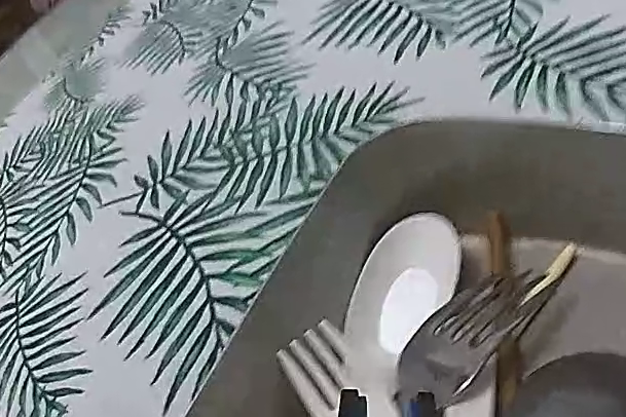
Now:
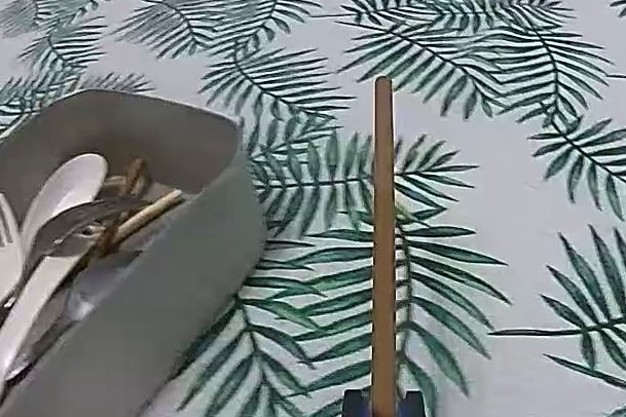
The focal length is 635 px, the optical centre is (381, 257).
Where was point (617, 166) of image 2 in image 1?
out of view
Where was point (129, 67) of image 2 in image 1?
[360, 77]
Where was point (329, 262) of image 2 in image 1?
out of view
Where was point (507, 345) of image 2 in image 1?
out of view
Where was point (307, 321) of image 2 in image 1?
out of view
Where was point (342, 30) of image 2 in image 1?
out of view
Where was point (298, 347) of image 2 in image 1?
out of view
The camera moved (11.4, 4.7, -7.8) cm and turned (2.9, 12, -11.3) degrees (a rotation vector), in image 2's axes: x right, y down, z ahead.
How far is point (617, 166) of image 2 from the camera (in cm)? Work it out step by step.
Match in image 1: out of view, so can't triangulate
Depth ≈ 29.7 cm
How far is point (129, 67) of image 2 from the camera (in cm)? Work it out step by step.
Match in image 1: (360, 77)
Lens distortion: too large to triangulate
Depth ≈ 40.2 cm
